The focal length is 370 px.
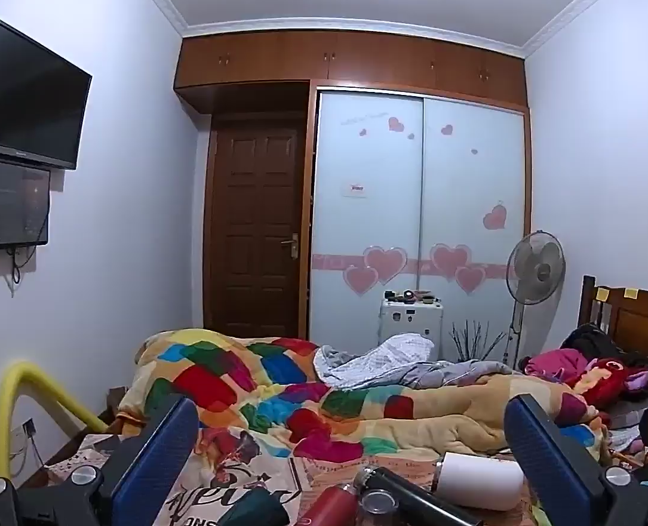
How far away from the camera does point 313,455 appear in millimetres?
730

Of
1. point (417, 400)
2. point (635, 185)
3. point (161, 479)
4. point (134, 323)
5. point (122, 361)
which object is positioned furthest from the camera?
point (134, 323)

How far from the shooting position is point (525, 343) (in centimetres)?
222.4

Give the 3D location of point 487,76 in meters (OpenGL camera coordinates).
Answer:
(1.137, 1.380, -2.221)

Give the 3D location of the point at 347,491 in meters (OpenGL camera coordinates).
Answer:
(0.029, -0.325, -0.452)

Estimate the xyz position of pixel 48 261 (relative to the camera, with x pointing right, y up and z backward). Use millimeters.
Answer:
(-1163, 36, -1229)

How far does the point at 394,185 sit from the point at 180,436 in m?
2.354

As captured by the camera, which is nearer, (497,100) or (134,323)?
(134,323)

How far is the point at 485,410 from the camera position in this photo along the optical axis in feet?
2.655

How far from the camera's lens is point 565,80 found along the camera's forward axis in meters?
1.688

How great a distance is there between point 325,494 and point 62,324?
145.1 centimetres

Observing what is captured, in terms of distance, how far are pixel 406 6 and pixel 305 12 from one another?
2.232ft

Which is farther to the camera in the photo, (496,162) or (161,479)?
(496,162)

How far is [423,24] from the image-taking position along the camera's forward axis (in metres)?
2.131

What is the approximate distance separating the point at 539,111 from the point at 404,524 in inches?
101.99

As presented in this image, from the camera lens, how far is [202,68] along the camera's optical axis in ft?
7.493

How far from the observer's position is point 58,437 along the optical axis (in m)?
1.152

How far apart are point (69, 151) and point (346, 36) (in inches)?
75.93

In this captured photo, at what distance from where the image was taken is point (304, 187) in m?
2.315

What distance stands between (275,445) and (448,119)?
225.8 centimetres

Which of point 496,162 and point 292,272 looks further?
point 292,272

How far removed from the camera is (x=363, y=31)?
7.317ft

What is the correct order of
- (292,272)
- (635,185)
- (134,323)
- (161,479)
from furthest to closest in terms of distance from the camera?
1. (292,272)
2. (134,323)
3. (635,185)
4. (161,479)
